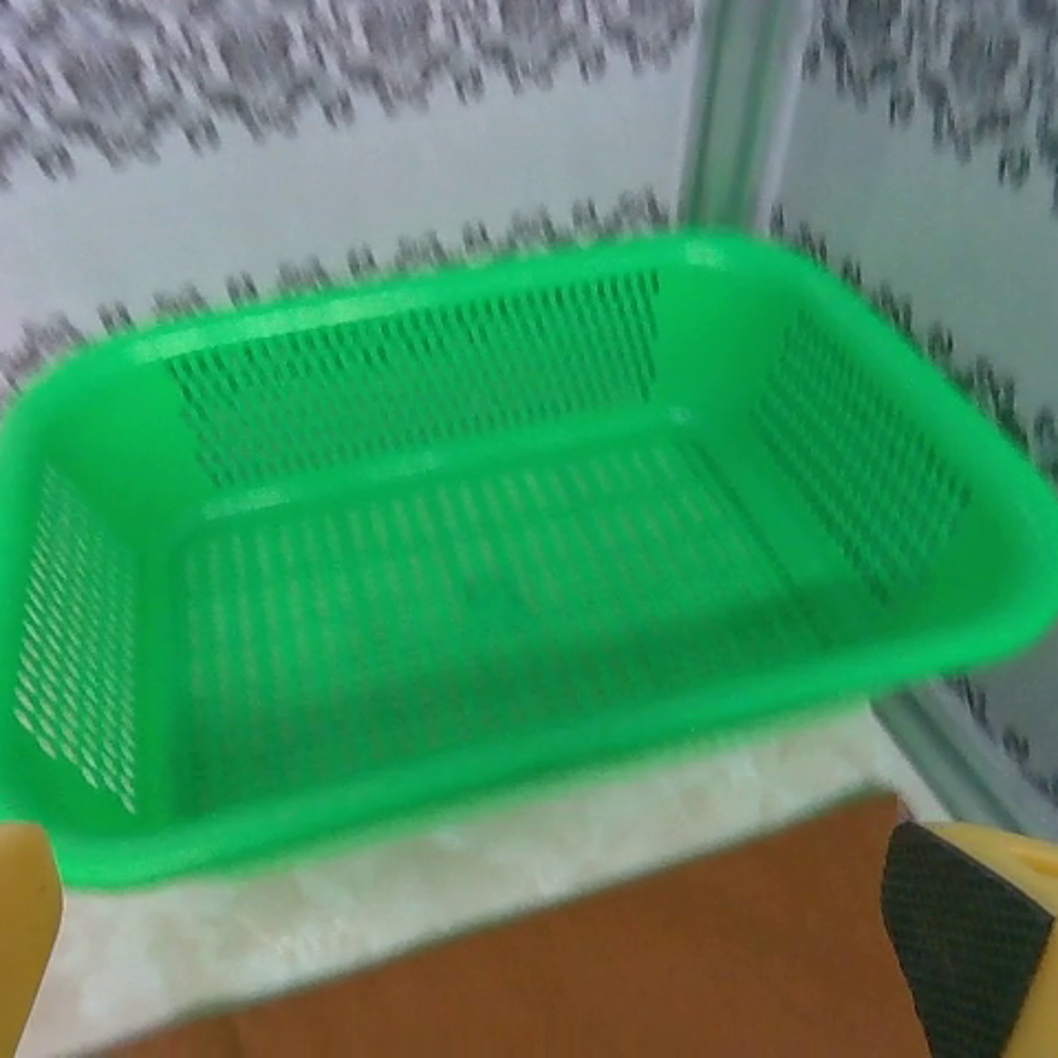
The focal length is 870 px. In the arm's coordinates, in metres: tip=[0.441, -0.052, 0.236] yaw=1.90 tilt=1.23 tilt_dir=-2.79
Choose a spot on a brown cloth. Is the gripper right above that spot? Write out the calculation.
Brown cloth: at (750, 948)
Going straight down, the gripper lands: below the image
Error right in the image ~ 0.080 m
Error up in the image ~ 0.067 m
Image right, in the arm's axes = (cos(yaw), sin(yaw)) = (cos(1.90), sin(1.90)) = (-0.323, 0.946)
Image up, in the arm's axes = (-sin(yaw), cos(yaw)) = (-0.946, -0.323)
Move = error right * image right + error up * image up = 0.080 * (-0.323, 0.946) + 0.067 * (-0.946, -0.323) = (-0.089, 0.054) m
Target = tip + move = (0.441, -0.052) + (-0.089, 0.054) = (0.352, 0.002) m
Distance to move = sqrt((-0.089)**2 + 0.054**2) = 0.104 m
Lined up (within 0.02 m)? 0.104 >= 0.02, so no
